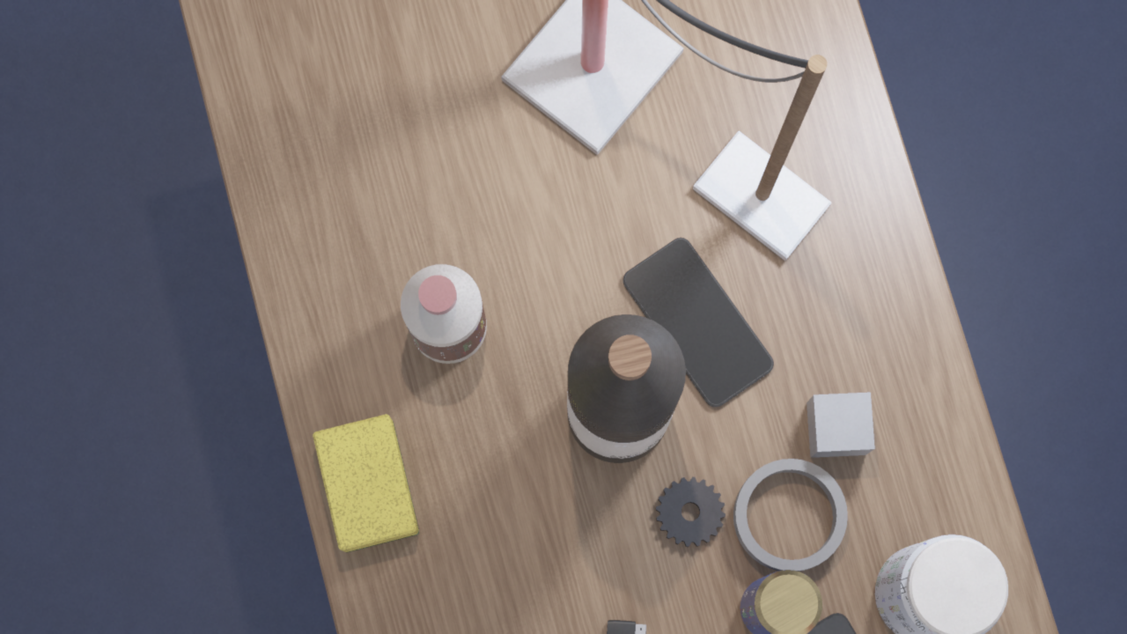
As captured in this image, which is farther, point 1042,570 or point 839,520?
point 1042,570

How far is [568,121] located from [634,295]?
16.4 cm

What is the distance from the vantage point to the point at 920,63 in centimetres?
256.0

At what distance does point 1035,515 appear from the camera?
96.59 inches

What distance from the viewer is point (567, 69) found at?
168.8cm

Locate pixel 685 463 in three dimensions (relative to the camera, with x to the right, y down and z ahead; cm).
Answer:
(10.5, 12.6, 164.1)

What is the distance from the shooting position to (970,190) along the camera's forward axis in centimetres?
252.9

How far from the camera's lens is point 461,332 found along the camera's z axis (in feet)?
5.089

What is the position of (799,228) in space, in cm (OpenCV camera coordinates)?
(20.5, -7.7, 166.2)

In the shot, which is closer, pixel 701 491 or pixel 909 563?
pixel 909 563

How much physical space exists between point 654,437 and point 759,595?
149 millimetres

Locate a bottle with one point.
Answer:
[444, 313]

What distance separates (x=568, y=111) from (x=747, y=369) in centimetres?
27.6

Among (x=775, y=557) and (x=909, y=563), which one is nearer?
(x=909, y=563)

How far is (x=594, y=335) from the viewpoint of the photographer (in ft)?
4.613

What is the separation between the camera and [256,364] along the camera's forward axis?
248.9 centimetres

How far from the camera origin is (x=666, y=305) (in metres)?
1.657

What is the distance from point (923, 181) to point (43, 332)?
117.3 centimetres
